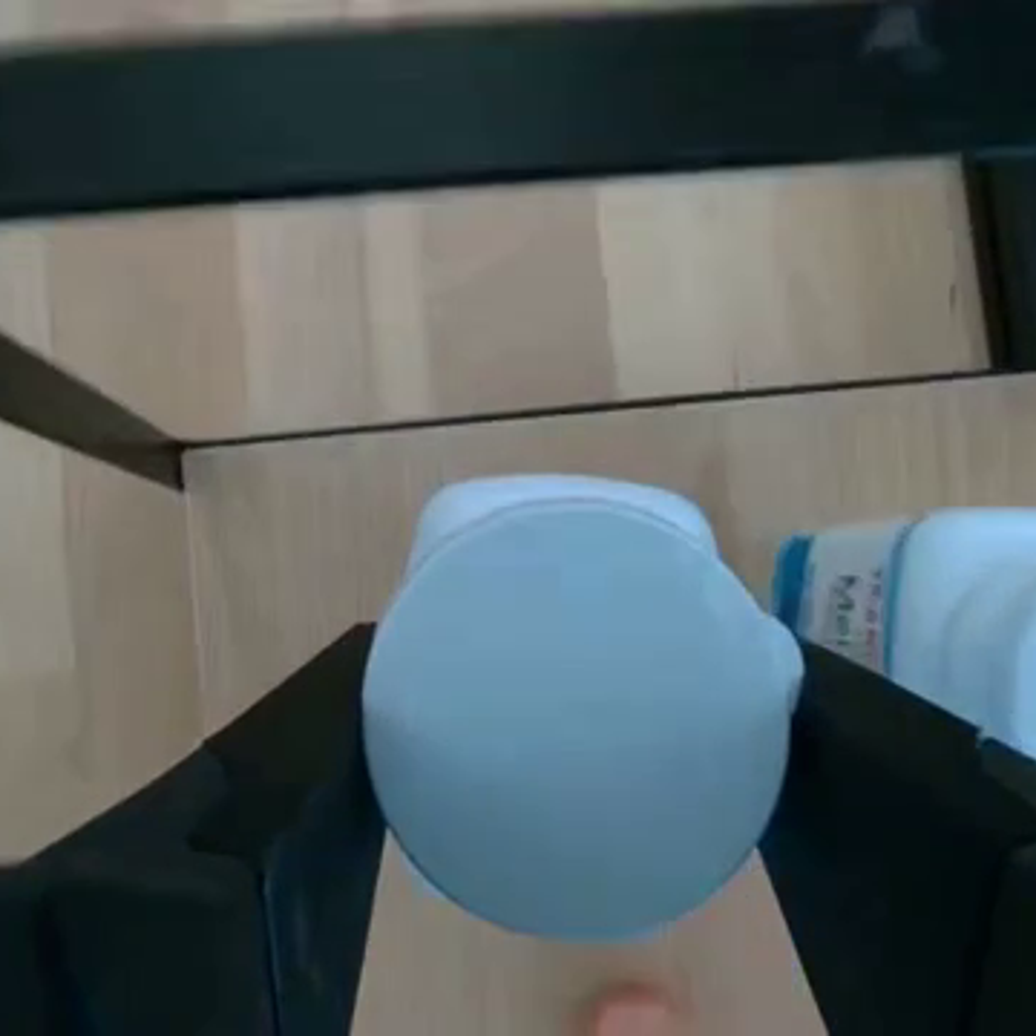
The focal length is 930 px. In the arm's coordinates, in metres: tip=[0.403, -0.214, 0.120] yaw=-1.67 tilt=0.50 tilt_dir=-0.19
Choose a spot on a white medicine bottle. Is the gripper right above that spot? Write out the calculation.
White medicine bottle: pixel (571, 706)
Spot straight below the gripper: (553, 669)
Gap right in the image ≈ -0.002 m
Gap up in the image ≈ -0.002 m
Image right, in the arm's axes = (cos(yaw), sin(yaw)) = (cos(-1.67), sin(-1.67)) = (-0.099, -0.995)
Image up, in the arm's axes = (-sin(yaw), cos(yaw)) = (0.995, -0.099)
Move = gap right * image right + gap up * image up = -0.002 * (-0.099, -0.995) + (-0.002) * (0.995, -0.099) = (-0.002, 0.002) m
New position = tip + move = (0.403, -0.214) + (-0.002, 0.002) = (0.401, -0.212) m
Length of the move = sqrt((-0.002)^2 + 0.002^2) = 0.003 m
Lined up (within 0.02 m)? 0.003 < 0.02, so yes
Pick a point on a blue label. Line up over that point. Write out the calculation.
Blue label: pixel (853, 594)
Spot straight below the gripper: (553, 669)
Gap right in the image ≈ 0.053 m
Gap up in the image ≈ 0.011 m
Image right, in the arm's axes = (cos(yaw), sin(yaw)) = (cos(-1.67), sin(-1.67)) = (-0.099, -0.995)
Image up, in the arm's axes = (-sin(yaw), cos(yaw)) = (0.995, -0.099)
Move = gap right * image right + gap up * image up = 0.053 * (-0.099, -0.995) + 0.011 * (0.995, -0.099) = (0.006, -0.054) m
New position = tip + move = (0.403, -0.214) + (0.006, -0.054) = (0.409, -0.268) m
Length of the move = sqrt(0.006^2 + (-0.054)^2) = 0.054 m
Lined up before the move (within 0.02 m)? 0.054 >= 0.02, so no
